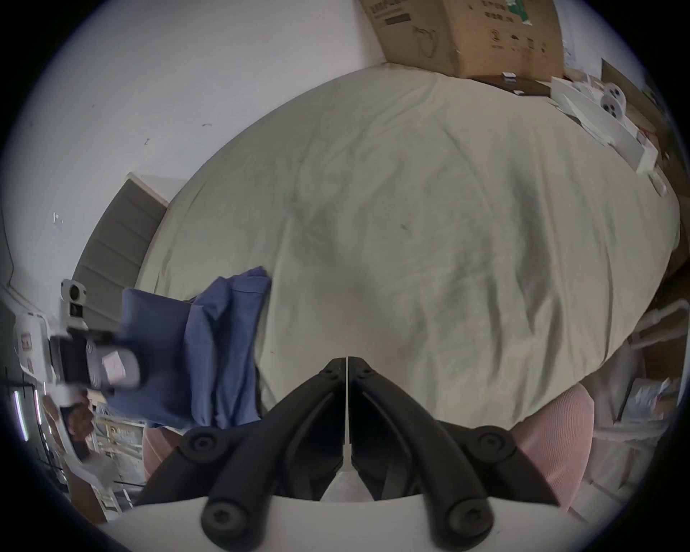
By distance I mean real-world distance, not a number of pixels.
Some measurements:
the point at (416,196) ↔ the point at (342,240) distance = 8.7 centimetres.
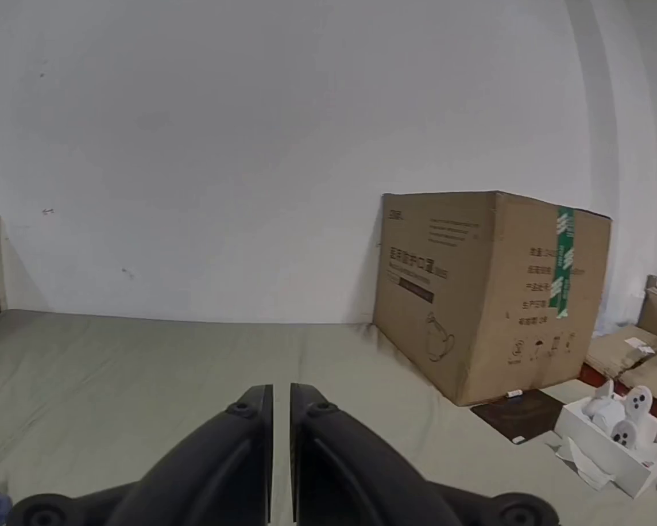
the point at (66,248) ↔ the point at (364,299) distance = 114.7 centimetres.
